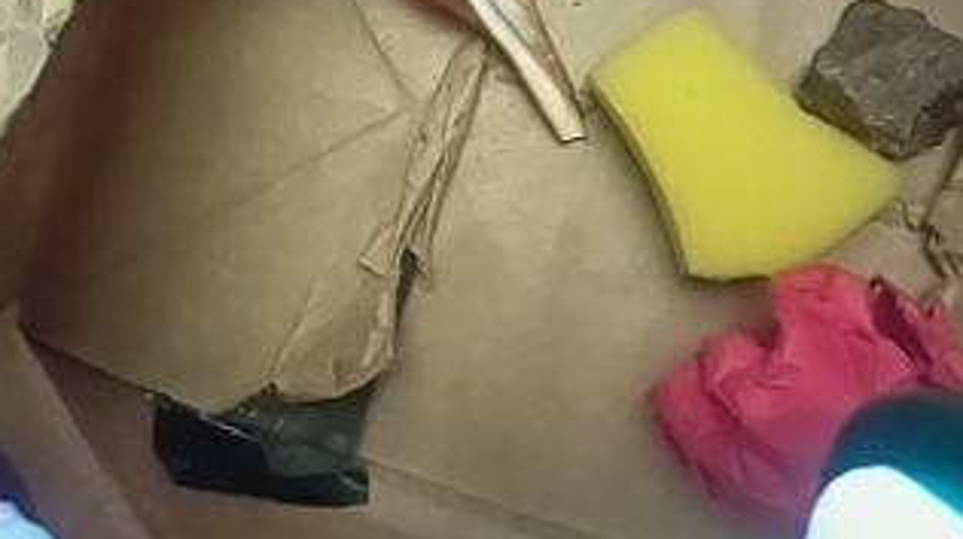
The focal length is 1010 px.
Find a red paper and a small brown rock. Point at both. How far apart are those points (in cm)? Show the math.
Red paper: at (796, 379), depth ≈ 16.9 cm
Small brown rock: at (894, 77), depth ≈ 18.6 cm
Difference across the image ≈ 5.9 cm
Depth difference = 18.6 − 16.9 = 1.7 cm
Distance = √(difference across the image² + depth difference²) = √(5.9² + 1.7²) = 6.1 cm
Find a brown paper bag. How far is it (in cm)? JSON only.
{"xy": [281, 162], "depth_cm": 22.7}
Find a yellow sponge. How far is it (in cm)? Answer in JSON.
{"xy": [732, 144], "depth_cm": 18.9}
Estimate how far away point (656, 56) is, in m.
0.191
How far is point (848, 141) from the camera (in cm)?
18.7
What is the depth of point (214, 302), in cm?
22.5
